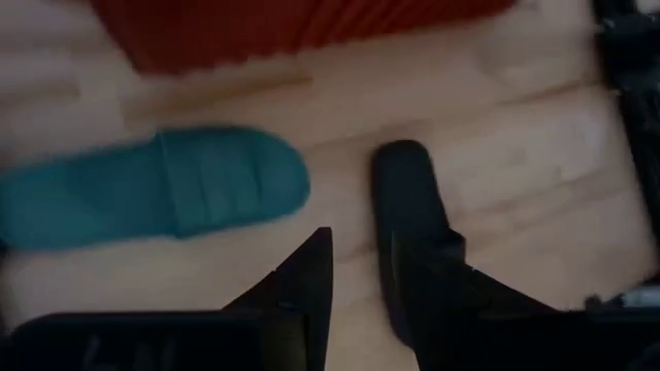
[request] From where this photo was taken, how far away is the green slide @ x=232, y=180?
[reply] The depth of the green slide @ x=232, y=180 is 0.300m.
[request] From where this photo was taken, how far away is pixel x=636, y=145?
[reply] The depth of pixel x=636, y=145 is 0.554m.
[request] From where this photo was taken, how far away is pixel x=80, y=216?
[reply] The depth of pixel x=80, y=216 is 0.278m.
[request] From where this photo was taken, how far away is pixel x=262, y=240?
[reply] The depth of pixel x=262, y=240 is 0.359m.
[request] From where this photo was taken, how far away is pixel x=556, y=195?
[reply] The depth of pixel x=556, y=195 is 0.502m.
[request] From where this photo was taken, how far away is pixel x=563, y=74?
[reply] The depth of pixel x=563, y=74 is 0.524m.
